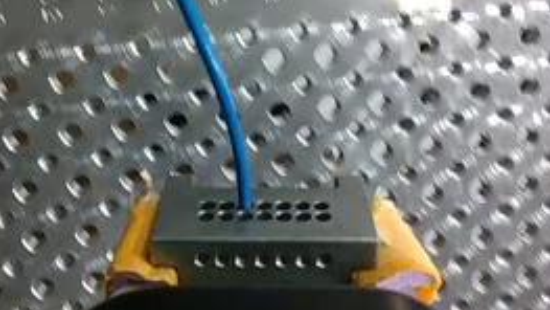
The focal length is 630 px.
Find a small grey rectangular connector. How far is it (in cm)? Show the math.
Pixel: (293, 241)
Edge pixels: (153, 231), (375, 231)
Apparent size = 375 - 153 = 222 px
Actual size ≈ 4.1 cm
Depth = focal length × actual size / apparent size = 630 × 4.1 / 222 = 11.6 cm
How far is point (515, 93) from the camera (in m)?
0.25
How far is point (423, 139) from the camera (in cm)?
25.3
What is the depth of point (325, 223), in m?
0.12
